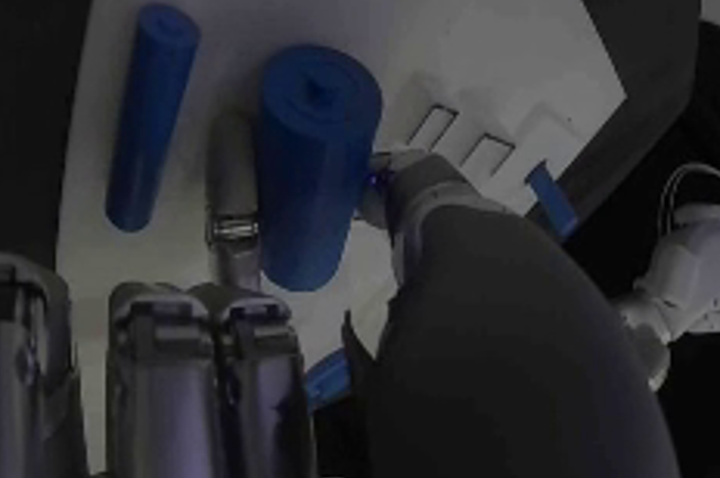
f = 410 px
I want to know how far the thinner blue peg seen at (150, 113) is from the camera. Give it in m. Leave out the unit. 0.088
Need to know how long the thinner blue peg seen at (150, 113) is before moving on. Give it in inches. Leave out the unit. 2.0
